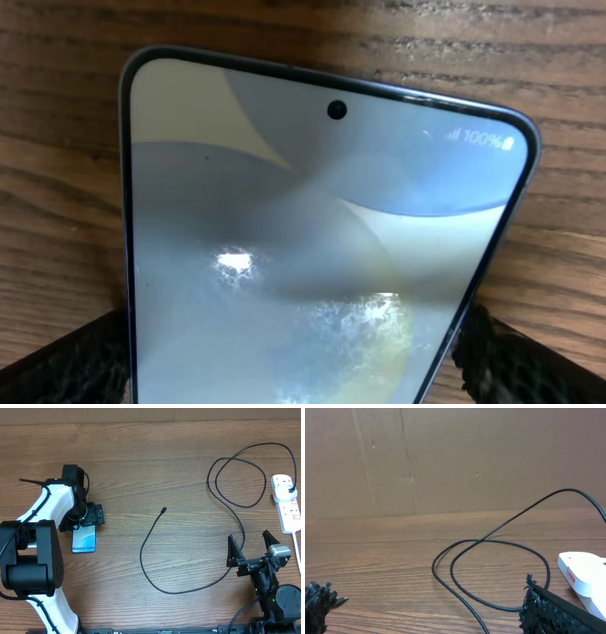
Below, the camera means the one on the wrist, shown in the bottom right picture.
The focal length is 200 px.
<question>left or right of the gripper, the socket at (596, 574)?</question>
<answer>right</answer>
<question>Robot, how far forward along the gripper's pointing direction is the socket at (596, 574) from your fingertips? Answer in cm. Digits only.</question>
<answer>14.2</answer>
